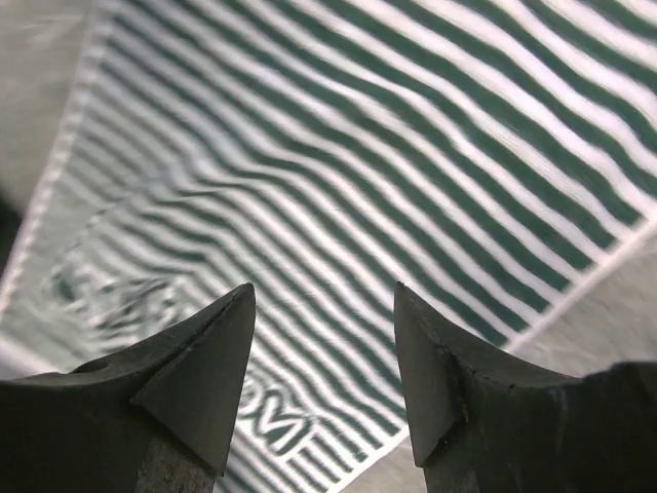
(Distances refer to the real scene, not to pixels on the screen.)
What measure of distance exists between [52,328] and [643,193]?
16.94 inches

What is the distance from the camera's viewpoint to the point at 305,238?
256 mm

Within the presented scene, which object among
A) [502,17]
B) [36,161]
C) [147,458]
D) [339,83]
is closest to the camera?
[147,458]

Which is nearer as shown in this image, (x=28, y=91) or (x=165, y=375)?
(x=165, y=375)

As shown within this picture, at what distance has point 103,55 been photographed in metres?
0.266

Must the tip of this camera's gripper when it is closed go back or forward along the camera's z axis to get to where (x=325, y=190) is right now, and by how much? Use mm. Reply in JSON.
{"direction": "forward", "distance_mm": 96}

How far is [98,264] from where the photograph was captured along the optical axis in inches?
12.21

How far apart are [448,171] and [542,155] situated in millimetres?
48

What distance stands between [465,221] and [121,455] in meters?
0.200

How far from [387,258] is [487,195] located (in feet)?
0.219

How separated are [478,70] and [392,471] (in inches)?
10.27

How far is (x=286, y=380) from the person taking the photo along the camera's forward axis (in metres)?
0.287

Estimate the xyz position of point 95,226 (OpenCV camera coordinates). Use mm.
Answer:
(-182, -14, 302)

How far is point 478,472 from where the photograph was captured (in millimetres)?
65

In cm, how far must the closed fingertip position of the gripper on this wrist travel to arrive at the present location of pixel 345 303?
11.2

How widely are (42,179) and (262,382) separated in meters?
0.228

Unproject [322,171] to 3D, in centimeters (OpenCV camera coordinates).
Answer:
(-0.8, -4.5, 24.2)

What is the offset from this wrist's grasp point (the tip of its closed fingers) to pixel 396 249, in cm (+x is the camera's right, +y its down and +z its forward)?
(4.1, -1.6, 9.2)

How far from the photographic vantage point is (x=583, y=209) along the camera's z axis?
0.208m

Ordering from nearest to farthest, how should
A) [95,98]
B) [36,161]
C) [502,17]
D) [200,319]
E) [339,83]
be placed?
[200,319] < [502,17] < [339,83] < [95,98] < [36,161]

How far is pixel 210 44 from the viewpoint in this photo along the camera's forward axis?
244 millimetres

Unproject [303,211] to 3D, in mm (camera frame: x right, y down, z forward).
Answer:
(-21, -21, 252)

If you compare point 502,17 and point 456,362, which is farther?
point 502,17

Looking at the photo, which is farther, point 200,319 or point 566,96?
point 566,96

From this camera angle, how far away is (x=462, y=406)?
6.6 centimetres

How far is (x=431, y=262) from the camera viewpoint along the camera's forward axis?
237 millimetres

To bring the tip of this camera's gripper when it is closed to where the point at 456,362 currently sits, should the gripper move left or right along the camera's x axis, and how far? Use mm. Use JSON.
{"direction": "right", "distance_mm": 29}
